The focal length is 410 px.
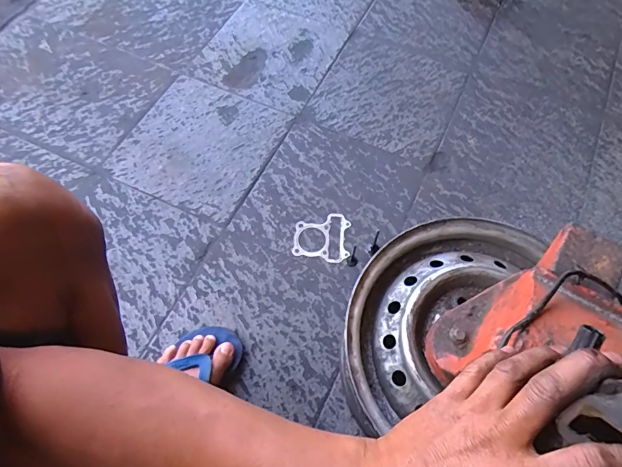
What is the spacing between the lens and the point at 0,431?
236mm

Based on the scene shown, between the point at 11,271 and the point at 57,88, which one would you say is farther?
the point at 57,88

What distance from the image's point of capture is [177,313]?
27.55 inches

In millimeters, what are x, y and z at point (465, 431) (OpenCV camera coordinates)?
(91, 117, 240)

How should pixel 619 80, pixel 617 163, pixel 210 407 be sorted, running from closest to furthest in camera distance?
pixel 210 407
pixel 617 163
pixel 619 80

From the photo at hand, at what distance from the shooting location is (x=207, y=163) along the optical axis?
2.734ft

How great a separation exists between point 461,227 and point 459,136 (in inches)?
13.00

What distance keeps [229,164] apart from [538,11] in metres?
0.86

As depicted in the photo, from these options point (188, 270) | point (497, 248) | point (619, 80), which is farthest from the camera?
point (619, 80)

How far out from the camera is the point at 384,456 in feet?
0.83

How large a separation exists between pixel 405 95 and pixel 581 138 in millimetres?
377

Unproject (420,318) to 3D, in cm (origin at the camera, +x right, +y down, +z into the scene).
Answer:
(14.5, 11.2, 53.9)

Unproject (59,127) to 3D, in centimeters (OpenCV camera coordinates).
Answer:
(-52.5, -22.1, 88.0)

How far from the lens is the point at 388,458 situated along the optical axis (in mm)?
250

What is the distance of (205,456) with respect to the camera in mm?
242

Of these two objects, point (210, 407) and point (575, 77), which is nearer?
point (210, 407)

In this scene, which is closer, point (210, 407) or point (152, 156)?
point (210, 407)

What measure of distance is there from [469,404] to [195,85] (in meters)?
0.88

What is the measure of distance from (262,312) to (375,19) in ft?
2.50

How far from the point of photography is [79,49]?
976 mm

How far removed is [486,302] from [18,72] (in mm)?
1087

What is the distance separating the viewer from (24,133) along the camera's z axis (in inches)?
34.56

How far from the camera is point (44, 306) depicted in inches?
12.61
